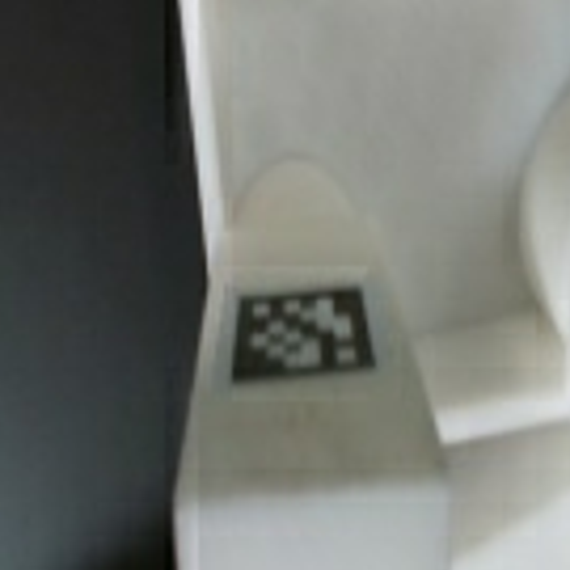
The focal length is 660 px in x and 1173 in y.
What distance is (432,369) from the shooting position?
0.527ft

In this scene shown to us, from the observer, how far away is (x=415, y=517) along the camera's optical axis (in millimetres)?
76

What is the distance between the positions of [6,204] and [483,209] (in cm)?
11.5

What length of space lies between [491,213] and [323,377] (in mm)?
83

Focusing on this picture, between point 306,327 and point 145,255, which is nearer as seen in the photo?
point 306,327

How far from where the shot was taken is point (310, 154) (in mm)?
158

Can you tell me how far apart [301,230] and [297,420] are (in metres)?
0.048

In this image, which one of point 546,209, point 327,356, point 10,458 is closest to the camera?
point 327,356

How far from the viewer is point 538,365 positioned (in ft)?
0.498

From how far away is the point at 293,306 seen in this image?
10.9 centimetres

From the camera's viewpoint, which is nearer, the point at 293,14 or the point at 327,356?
the point at 327,356

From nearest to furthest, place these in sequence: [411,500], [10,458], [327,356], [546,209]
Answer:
1. [411,500]
2. [327,356]
3. [546,209]
4. [10,458]

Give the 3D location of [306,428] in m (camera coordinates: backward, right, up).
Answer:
(-0.084, 0.003, -0.010)

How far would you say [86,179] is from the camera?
0.524 feet

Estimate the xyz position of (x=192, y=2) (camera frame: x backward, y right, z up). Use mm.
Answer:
(-124, -17, 29)

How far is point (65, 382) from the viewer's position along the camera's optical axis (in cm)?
17.0

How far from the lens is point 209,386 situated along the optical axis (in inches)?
3.64

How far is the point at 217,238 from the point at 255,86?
0.028 metres

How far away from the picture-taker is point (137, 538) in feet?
0.583

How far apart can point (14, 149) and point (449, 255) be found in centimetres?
10.5

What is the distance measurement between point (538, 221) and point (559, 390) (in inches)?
0.85

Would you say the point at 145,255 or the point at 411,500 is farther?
the point at 145,255

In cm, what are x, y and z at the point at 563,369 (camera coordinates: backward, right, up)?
(-14.5, 6.0, -1.0)
